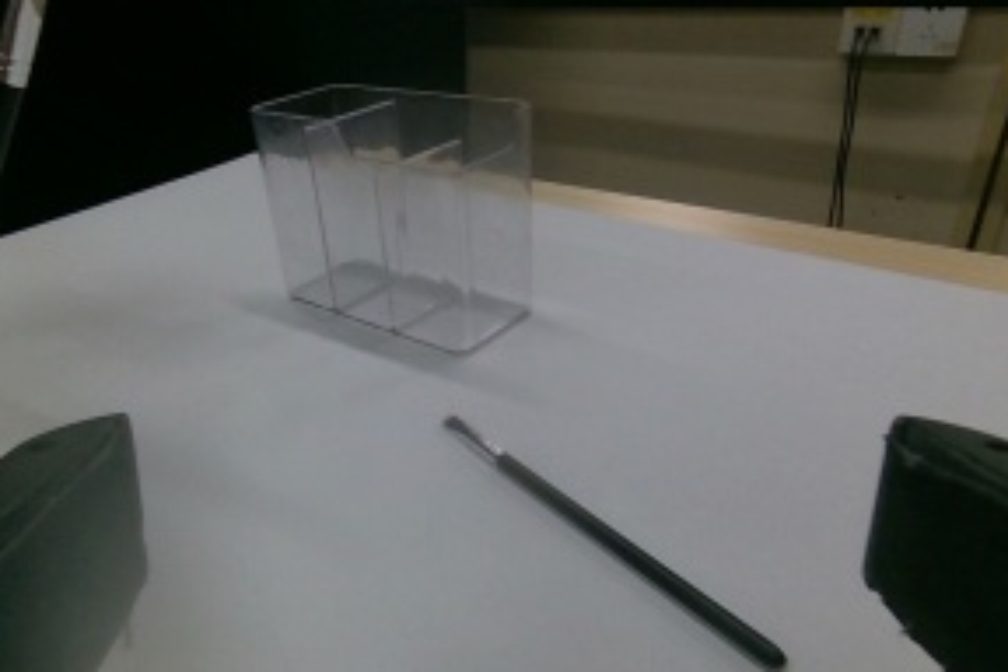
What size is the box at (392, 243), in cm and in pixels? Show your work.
Physical size ≈ 12.1 cm
Edges: (392, 89), (392, 330)
Size in pixels = 330 − 89 = 241 px
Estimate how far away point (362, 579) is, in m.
0.235
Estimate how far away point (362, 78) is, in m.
1.222
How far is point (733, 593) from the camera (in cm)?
21.7
